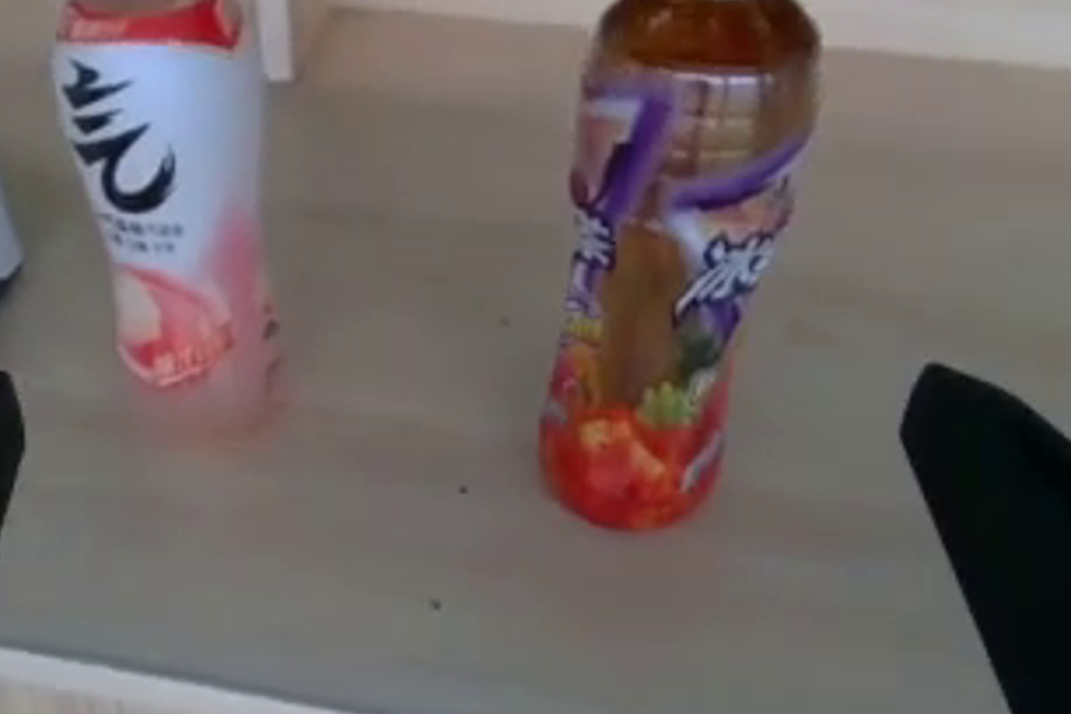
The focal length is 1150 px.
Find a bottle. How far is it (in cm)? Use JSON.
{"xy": [698, 89], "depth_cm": 29.0}
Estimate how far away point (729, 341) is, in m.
0.350
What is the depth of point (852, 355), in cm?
49.4
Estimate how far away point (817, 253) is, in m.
0.544
